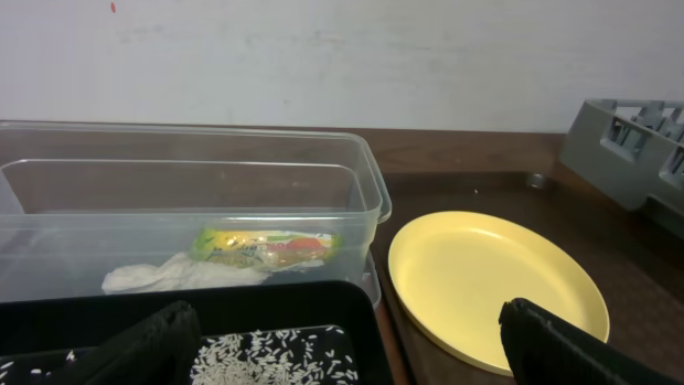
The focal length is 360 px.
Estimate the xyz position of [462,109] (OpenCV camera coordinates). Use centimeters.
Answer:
(21.0, -14.4, 61.9)

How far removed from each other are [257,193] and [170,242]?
13.2cm

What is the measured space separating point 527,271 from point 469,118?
0.357m

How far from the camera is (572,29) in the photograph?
569 mm

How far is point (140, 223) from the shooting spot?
222 millimetres

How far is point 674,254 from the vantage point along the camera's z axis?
393 millimetres

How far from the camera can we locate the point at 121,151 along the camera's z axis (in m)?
0.320

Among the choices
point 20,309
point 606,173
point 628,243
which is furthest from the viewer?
point 606,173

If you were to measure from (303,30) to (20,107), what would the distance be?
427 mm

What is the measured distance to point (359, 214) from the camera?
0.239 meters

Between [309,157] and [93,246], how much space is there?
0.184m

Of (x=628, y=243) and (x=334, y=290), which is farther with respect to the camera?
(x=628, y=243)

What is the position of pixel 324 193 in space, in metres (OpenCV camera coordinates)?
(-0.018, 0.001, 0.372)

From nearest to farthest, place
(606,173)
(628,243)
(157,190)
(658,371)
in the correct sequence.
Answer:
1. (658,371)
2. (157,190)
3. (628,243)
4. (606,173)

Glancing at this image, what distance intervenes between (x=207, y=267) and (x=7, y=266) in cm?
12.3

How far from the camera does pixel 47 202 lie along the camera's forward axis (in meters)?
0.333

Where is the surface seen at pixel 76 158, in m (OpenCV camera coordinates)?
(-0.234, -0.030, 0.317)

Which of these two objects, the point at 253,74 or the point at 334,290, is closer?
the point at 334,290

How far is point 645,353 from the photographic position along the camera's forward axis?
0.277 metres

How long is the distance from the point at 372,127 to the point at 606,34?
0.417 meters

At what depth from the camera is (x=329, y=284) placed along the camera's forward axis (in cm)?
26.0

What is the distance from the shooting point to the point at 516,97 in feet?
2.035
